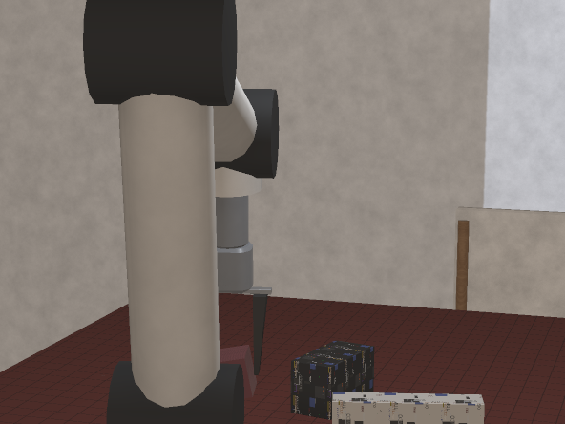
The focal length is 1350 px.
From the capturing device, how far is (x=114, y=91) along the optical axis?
3.777ft

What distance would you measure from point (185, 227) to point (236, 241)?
454 mm

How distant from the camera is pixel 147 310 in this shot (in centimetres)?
122.3

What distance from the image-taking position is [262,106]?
62.50 inches

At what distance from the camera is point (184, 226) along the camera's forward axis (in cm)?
119.4

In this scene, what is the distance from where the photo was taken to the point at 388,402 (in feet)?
5.119

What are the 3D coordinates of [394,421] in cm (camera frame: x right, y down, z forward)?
(13.0, 24.4, 156.3)

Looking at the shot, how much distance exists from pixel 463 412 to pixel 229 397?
40.6 centimetres

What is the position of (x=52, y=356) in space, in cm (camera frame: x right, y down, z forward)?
(-35.8, 22.5, 210.7)

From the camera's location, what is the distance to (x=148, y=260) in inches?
47.46

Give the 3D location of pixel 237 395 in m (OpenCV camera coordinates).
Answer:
(-0.043, 0.175, 1.281)

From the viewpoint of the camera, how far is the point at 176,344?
4.031ft

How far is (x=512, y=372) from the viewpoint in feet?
6.649

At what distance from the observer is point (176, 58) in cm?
112.6

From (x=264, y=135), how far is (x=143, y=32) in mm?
467
